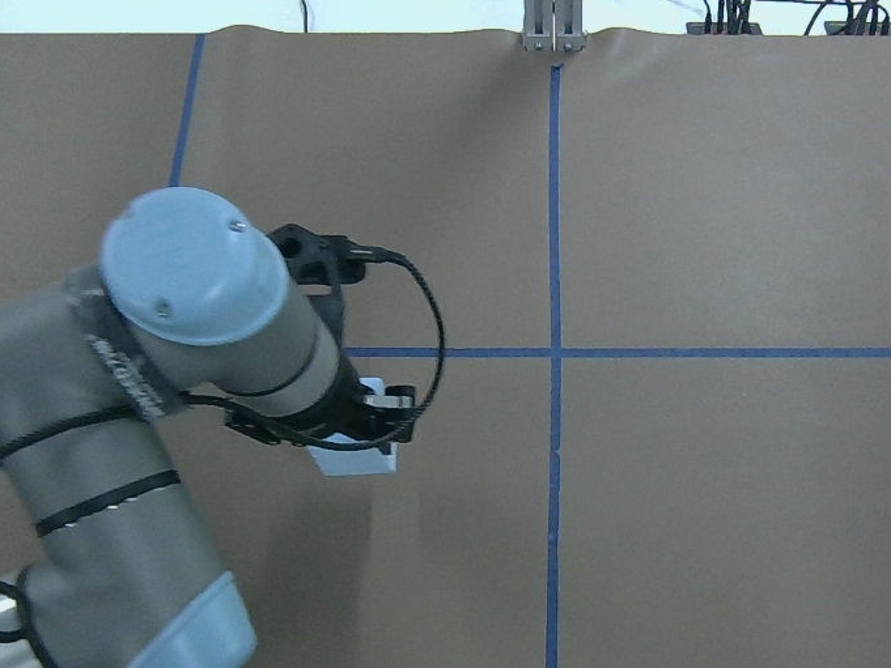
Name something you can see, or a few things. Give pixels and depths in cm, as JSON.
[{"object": "black cables at top", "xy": [724, 15], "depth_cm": 113.6}]
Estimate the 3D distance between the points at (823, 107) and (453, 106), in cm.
41.0
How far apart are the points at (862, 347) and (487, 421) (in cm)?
37.6
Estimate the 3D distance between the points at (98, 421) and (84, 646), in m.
0.113
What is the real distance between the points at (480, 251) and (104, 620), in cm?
58.1
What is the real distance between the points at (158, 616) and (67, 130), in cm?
76.1
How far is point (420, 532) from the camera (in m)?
0.835
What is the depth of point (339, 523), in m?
0.832
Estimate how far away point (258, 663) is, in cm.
78.6
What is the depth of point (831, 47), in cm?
103.7
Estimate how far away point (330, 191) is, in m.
0.964
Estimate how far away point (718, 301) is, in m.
0.924
